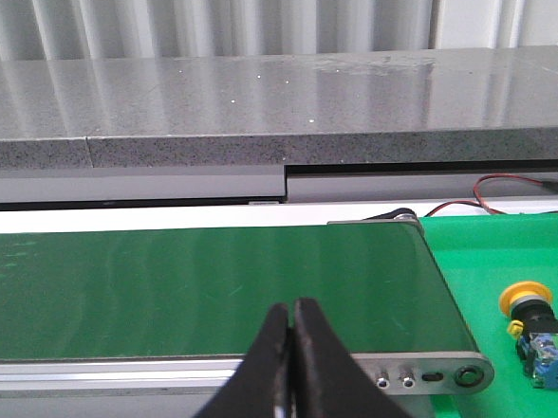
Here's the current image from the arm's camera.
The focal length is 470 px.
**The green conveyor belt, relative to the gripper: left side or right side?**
Pretty sure it's left.

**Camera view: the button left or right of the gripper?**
Right, that's it.

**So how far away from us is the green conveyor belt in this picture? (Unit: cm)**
The depth is 32 cm.

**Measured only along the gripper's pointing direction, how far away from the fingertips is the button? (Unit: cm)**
17 cm.

